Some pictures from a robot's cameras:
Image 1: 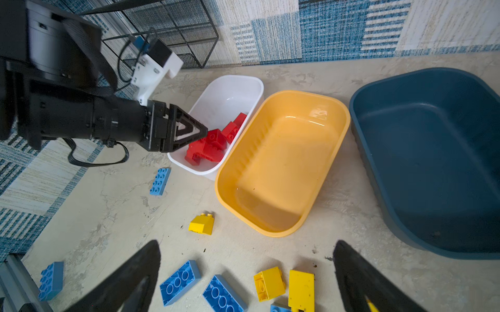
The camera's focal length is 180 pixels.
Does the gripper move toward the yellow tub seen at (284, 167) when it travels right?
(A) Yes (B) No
(A)
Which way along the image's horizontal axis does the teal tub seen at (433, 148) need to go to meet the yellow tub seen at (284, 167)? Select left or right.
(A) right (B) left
(B)
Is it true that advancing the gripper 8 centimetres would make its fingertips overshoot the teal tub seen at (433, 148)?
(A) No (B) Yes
(A)
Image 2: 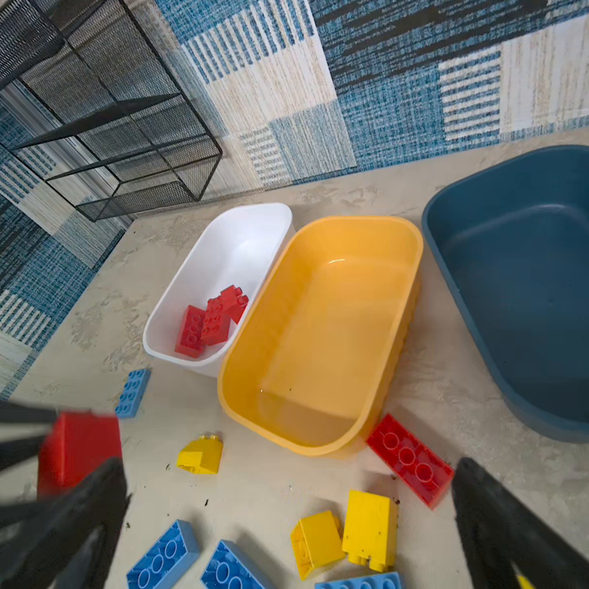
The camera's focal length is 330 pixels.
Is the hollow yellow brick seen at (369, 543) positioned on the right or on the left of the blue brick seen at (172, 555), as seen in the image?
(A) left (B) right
(B)
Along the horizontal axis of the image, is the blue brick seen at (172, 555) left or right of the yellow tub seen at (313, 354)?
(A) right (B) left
(B)
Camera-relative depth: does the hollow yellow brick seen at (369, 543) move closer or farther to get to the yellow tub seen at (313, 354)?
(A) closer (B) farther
(B)
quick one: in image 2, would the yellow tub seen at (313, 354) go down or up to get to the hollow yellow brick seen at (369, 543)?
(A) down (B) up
(A)
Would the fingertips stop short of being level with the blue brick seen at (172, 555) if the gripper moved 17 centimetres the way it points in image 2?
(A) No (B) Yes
(A)
